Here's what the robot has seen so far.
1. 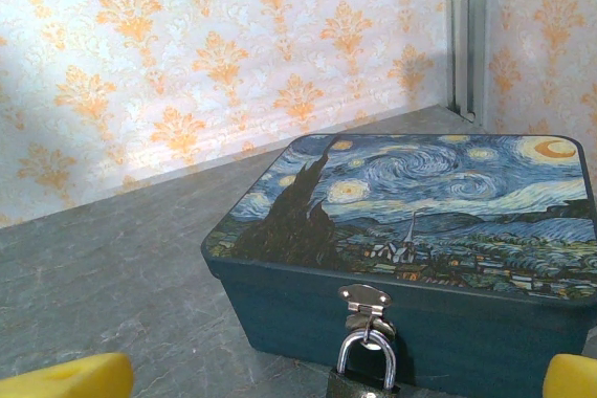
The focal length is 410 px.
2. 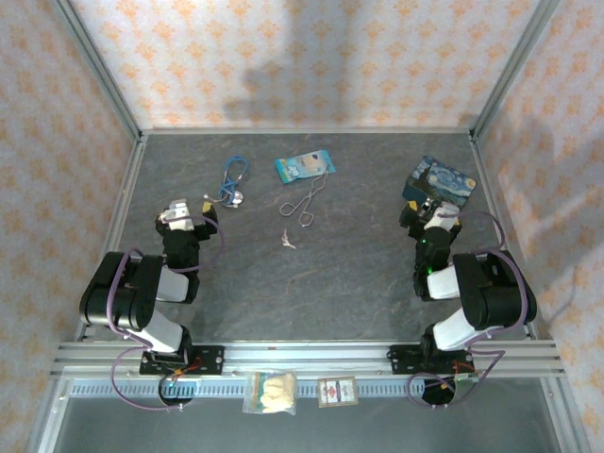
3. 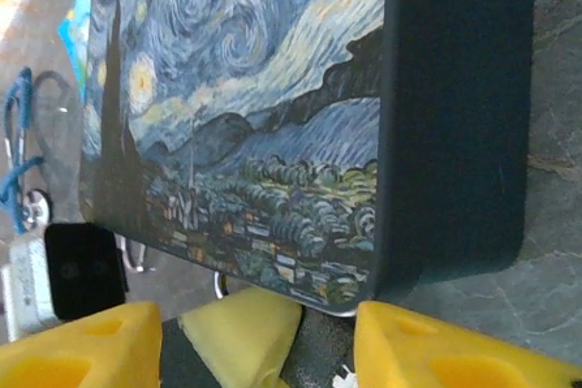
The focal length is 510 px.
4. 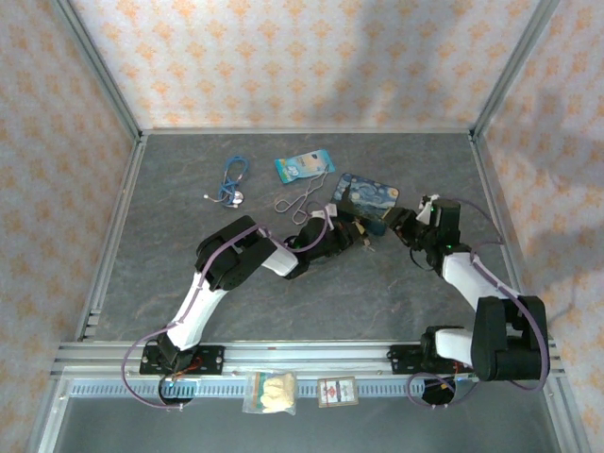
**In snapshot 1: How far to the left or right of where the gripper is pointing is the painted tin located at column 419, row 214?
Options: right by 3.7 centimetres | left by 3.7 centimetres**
right by 3.7 centimetres

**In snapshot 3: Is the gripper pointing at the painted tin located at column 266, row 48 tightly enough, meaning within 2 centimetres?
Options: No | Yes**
No

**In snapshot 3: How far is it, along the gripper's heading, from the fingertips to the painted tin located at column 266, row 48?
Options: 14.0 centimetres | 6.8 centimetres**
6.8 centimetres

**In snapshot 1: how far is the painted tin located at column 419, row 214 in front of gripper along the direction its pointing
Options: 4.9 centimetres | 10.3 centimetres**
10.3 centimetres

